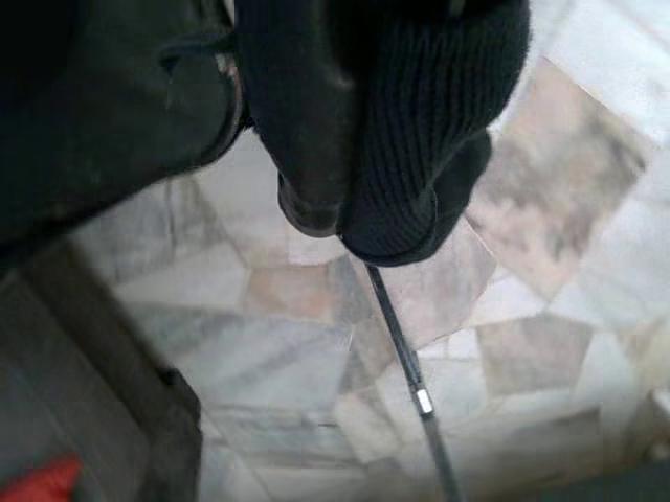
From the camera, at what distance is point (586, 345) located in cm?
93.6

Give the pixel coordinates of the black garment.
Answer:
(419, 116)

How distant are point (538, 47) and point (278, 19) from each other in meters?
0.735

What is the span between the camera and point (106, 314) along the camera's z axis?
0.710 meters

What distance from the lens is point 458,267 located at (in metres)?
0.833

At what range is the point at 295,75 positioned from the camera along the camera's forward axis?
0.061 meters

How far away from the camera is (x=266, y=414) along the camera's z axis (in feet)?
3.127

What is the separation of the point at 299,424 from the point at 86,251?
0.595 m

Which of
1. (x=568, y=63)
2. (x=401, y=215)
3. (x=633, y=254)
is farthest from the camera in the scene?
(x=633, y=254)

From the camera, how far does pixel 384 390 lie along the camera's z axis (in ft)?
3.140

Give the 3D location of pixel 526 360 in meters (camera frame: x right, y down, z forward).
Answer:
(0.440, 0.245, 0.948)

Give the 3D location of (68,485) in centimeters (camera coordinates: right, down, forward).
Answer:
(-30.9, 26.9, 47.4)

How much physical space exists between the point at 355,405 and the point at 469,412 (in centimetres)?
28.9

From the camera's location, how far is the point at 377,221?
71mm

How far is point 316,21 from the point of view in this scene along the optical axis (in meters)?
0.073

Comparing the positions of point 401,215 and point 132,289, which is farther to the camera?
point 132,289

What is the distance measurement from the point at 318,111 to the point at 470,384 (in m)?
1.016

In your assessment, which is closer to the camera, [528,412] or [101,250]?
[101,250]
